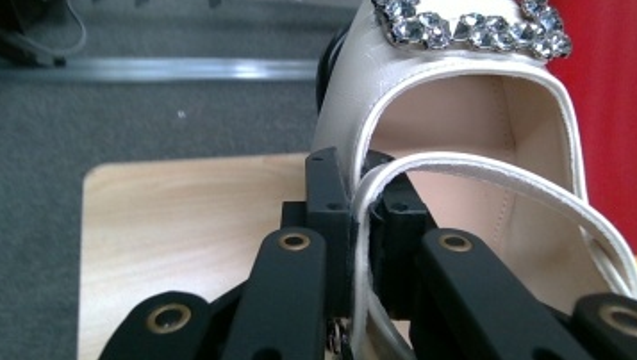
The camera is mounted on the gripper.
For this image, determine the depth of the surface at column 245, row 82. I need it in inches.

About 52.6 inches.

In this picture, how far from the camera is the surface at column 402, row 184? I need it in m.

I'd say 0.097 meters.

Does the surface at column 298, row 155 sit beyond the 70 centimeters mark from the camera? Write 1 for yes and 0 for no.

0

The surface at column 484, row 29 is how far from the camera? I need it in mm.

It's 121 millimeters away.

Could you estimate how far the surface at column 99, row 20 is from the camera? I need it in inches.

Maybe 50.2 inches.

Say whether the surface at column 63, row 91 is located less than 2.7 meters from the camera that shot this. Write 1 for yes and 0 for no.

1

